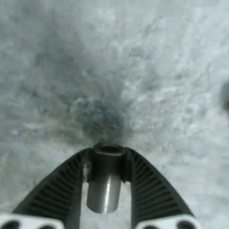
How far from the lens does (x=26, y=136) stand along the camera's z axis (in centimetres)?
14.1

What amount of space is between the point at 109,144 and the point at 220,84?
2.79 inches

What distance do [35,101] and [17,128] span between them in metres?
0.022

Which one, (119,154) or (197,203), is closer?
(119,154)

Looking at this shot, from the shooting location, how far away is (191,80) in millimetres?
122

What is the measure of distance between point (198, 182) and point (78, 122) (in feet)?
0.279

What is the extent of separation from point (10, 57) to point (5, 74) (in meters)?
0.011

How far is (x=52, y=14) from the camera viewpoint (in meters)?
0.122

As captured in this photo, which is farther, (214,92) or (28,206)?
(214,92)

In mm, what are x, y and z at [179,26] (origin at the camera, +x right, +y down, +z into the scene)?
(35, -47, 115)

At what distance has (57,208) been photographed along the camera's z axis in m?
0.081

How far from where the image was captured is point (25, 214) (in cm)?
7.6

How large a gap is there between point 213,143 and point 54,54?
10.8 centimetres

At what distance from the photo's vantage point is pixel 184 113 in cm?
12.6

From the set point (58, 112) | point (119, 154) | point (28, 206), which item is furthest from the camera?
point (58, 112)

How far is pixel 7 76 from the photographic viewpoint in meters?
0.133

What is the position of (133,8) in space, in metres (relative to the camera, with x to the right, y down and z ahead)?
(0.010, -0.057, 0.116)

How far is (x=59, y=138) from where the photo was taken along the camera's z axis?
0.139 metres

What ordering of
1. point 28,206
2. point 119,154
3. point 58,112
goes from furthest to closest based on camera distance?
point 58,112 > point 119,154 > point 28,206

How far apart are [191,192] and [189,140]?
35mm

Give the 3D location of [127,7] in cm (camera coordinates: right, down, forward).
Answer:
(0.7, -5.7, 11.6)

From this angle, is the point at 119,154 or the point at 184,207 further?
the point at 119,154

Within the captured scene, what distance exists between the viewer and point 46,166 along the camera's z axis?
144 millimetres
